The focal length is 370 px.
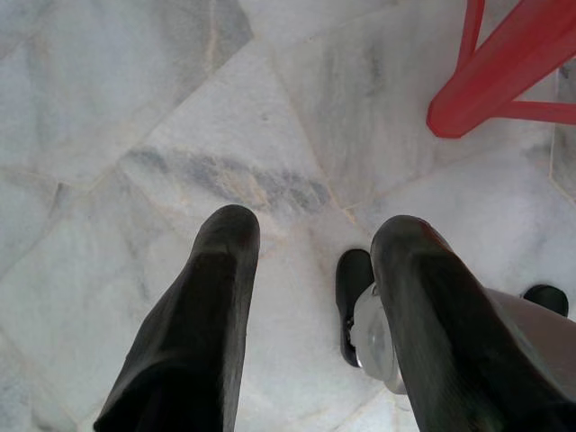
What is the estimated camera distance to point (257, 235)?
0.105 metres

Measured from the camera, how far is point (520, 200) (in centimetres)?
63.4

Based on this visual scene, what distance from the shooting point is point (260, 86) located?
688 millimetres

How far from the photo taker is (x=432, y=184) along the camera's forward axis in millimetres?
646

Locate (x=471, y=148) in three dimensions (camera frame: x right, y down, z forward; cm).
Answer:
(32.0, -12.1, 64.4)

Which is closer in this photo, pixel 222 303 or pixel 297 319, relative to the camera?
pixel 222 303

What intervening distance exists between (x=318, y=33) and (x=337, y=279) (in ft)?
1.501

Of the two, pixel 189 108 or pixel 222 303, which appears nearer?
pixel 222 303

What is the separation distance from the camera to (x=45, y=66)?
745 mm

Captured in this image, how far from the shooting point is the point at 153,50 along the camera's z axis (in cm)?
71.6

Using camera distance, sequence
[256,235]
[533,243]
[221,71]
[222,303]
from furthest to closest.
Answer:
[221,71] → [533,243] → [256,235] → [222,303]

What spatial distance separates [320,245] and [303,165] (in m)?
0.150

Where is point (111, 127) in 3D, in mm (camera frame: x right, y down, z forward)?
(-356, -178, 720)

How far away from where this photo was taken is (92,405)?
0.701 meters

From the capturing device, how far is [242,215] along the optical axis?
10.1 cm

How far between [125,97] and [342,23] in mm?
444

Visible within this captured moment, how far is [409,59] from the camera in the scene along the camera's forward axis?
662 mm

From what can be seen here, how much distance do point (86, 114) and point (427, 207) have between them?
2.244 ft

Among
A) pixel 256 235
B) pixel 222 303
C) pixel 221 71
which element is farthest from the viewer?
pixel 221 71

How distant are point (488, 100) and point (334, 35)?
31.7cm

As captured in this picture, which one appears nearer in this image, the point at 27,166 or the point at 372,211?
the point at 372,211

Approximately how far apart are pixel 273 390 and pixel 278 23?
0.681 metres

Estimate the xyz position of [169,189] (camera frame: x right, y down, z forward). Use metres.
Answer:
(-0.232, -0.053, 0.699)
